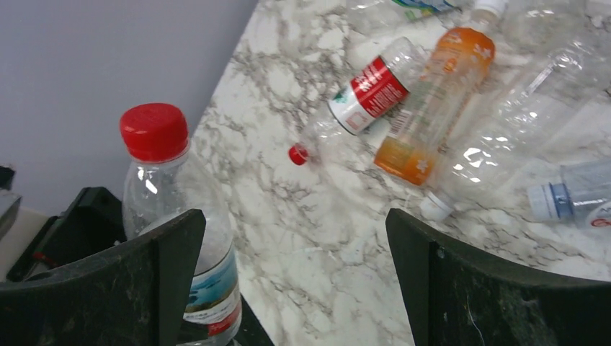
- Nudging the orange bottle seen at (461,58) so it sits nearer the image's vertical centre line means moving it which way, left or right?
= left
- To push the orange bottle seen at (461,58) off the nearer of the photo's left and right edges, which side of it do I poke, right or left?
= left
